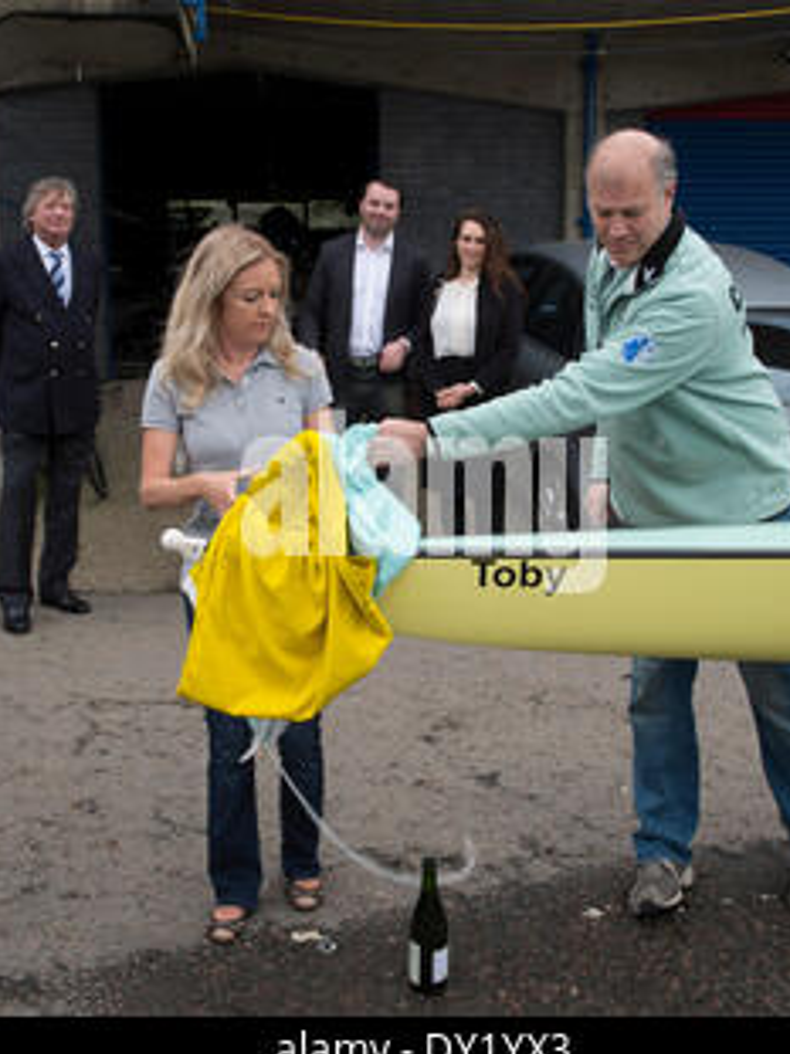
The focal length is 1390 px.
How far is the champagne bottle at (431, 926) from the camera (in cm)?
329.7
